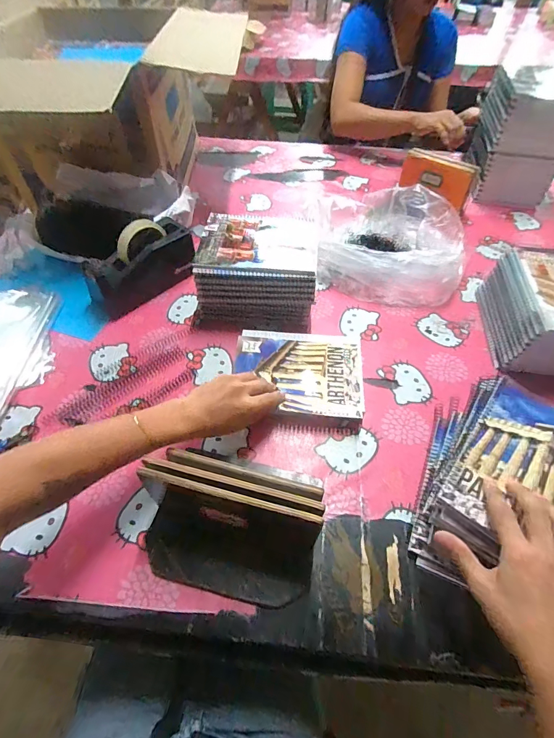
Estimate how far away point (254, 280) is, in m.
0.617
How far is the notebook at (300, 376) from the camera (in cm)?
59.5
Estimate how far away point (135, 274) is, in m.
0.642
